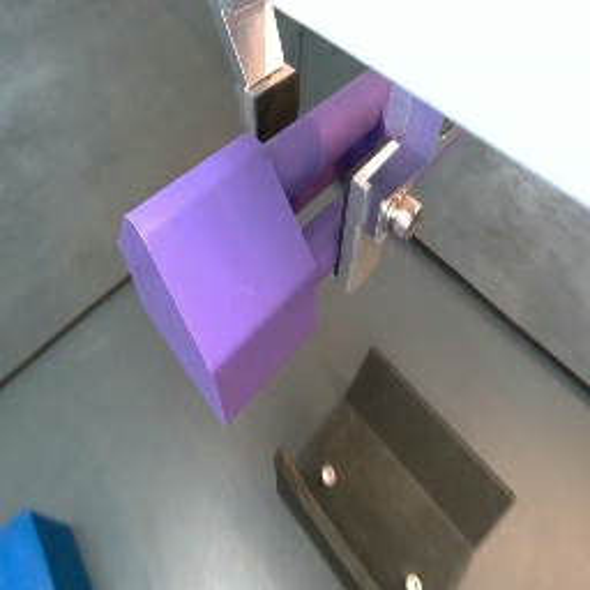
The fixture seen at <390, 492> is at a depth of 26.3 cm.
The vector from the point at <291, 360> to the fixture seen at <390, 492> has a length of 11.1 cm.
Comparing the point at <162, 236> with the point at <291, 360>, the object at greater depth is the point at <291, 360>.
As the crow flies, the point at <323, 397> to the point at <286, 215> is 20.2 cm.
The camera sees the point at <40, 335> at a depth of 31.2 cm.
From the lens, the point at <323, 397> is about 30.2 cm away.
